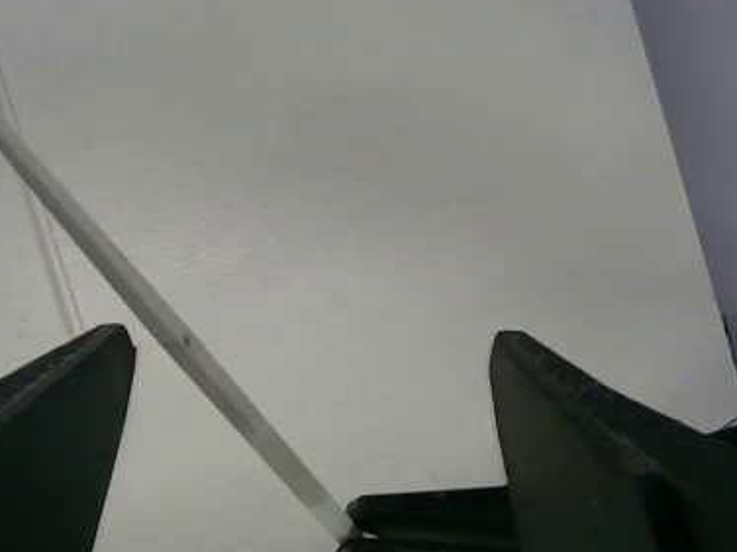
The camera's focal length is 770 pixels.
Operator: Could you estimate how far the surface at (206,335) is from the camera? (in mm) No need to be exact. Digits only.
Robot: 434
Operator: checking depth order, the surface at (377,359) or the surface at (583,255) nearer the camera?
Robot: surface at (377,359)
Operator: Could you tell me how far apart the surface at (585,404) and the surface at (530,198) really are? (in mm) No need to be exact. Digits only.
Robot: 512
